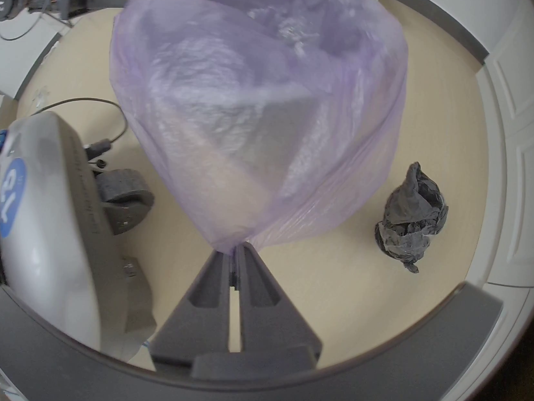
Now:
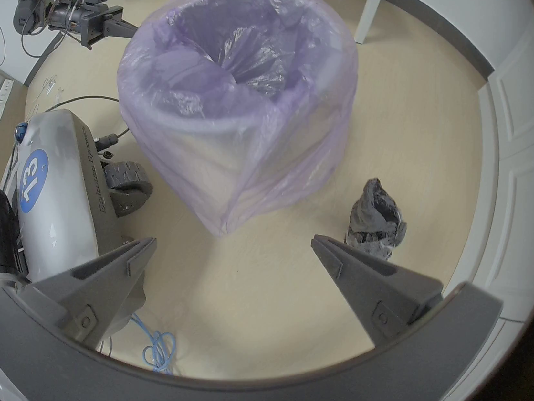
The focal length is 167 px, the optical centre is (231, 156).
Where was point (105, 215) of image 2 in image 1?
[100, 237]
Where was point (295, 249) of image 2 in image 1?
[324, 253]
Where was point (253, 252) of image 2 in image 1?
[278, 262]
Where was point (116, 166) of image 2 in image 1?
[110, 175]
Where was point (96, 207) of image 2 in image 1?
[87, 226]
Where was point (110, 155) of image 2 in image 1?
[104, 164]
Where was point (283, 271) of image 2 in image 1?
[313, 279]
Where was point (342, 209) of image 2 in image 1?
[368, 204]
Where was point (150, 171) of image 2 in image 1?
[150, 179]
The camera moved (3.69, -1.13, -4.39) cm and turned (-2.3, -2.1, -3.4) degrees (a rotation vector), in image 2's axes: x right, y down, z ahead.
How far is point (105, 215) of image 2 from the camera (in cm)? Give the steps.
Match in image 1: (100, 237)
Lens distortion: too large to triangulate
Depth by eye ≈ 18.0 cm
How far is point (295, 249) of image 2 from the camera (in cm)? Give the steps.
Match in image 1: (324, 253)
Lens distortion: too large to triangulate
Depth by eye ≈ 28.8 cm
